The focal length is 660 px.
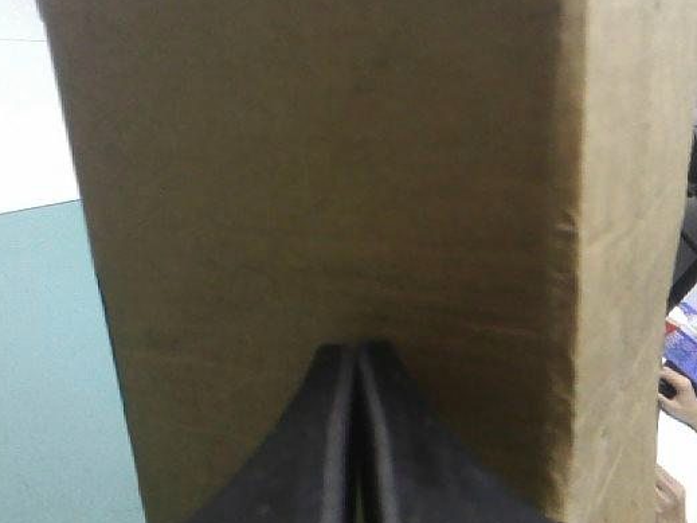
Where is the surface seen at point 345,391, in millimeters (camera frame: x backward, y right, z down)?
(-98, 0, 19)

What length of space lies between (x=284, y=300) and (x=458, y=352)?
0.113ft

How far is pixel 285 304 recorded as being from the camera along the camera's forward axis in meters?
0.13

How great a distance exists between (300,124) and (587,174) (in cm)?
4.6

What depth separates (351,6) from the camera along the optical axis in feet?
0.32

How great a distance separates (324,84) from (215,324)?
2.26 inches

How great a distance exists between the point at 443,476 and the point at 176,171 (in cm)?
7.8

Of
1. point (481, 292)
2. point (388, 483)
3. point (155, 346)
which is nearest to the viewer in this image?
point (388, 483)

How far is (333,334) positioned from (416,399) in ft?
0.10

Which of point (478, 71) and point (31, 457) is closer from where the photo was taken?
point (478, 71)

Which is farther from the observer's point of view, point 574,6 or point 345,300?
point 345,300

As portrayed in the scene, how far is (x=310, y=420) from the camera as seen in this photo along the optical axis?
0.09 m

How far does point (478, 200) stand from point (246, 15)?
48 millimetres

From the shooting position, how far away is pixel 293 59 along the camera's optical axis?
0.11 meters

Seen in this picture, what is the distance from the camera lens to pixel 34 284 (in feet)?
2.17

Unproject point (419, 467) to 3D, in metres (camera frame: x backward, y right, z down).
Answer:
(-0.079, 0.008, 0.024)

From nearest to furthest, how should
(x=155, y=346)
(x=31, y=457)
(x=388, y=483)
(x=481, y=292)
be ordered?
1. (x=388, y=483)
2. (x=481, y=292)
3. (x=155, y=346)
4. (x=31, y=457)

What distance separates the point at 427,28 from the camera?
94mm

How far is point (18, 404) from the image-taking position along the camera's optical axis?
1.851 ft

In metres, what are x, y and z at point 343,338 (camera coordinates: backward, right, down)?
(-0.122, -0.001, 0.014)

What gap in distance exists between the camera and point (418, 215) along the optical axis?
0.347 ft

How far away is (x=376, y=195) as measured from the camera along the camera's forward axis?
10.8 centimetres

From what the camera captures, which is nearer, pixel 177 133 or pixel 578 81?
pixel 578 81
